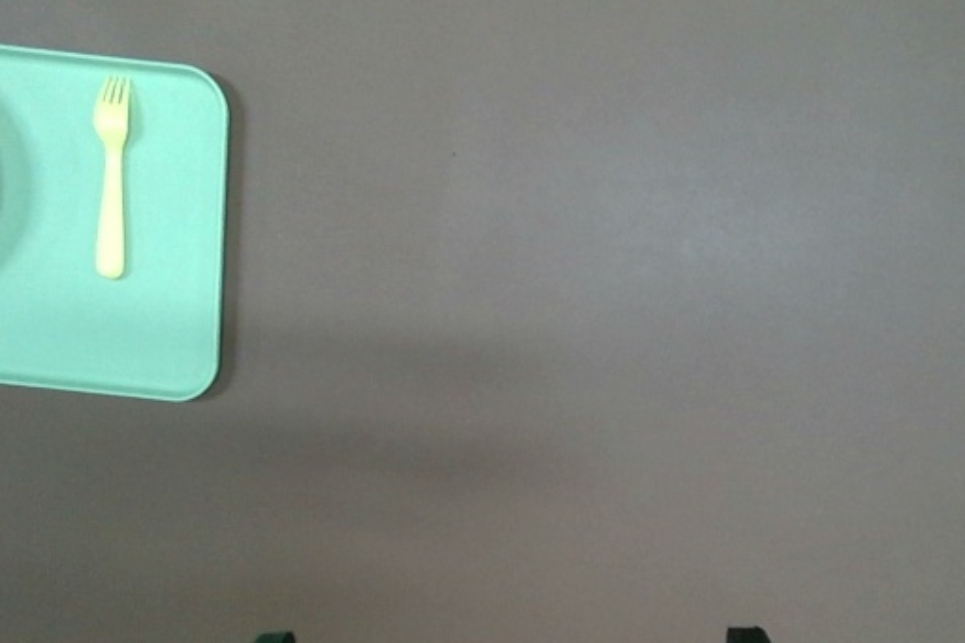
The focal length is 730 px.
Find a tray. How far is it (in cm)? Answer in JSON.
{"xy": [40, 320], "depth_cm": 59.4}
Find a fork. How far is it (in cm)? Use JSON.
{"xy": [111, 113], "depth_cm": 56.5}
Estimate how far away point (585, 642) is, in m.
0.633
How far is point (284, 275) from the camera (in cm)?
59.0
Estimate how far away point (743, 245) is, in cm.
58.2
